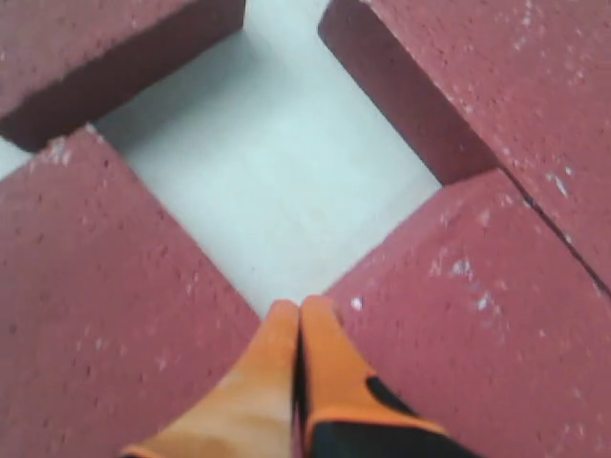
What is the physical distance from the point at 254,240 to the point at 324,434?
0.162 m

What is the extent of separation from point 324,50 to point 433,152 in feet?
0.256

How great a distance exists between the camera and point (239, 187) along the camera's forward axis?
0.226 meters

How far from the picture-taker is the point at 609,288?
0.668ft

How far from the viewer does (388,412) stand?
7.1cm

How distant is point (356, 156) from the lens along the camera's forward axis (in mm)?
241

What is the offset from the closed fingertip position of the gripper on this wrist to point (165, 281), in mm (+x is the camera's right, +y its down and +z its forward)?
(-48, -6, 44)

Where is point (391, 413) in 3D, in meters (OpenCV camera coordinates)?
(0.013, 0.031, 0.071)

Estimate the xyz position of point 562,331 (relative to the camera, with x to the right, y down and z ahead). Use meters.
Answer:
(0.107, 0.051, 0.197)

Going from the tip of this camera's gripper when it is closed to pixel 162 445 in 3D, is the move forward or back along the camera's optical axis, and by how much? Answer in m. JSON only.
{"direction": "back", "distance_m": 0.061}

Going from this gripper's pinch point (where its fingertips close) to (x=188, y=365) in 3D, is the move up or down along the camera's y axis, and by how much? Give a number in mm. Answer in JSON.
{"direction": "down", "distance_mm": 22}

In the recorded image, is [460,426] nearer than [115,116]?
Yes

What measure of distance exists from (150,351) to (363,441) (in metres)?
0.115

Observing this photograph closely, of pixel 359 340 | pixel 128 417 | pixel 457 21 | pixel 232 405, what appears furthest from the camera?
pixel 457 21

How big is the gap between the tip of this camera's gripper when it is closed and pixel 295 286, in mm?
104

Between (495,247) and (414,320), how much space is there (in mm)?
47

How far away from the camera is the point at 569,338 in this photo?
197 millimetres

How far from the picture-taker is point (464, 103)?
204 mm

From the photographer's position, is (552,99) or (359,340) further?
(552,99)

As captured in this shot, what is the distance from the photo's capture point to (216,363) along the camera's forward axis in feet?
0.538

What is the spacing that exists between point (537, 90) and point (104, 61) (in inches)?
7.22

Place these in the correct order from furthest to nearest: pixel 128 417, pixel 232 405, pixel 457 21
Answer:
1. pixel 457 21
2. pixel 128 417
3. pixel 232 405

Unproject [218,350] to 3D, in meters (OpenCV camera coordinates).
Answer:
(-0.030, 0.049, 0.165)

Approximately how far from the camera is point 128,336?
0.520 feet

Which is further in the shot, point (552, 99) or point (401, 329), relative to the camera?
point (552, 99)

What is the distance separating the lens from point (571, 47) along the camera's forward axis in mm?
221

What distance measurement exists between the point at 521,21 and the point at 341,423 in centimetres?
21.2
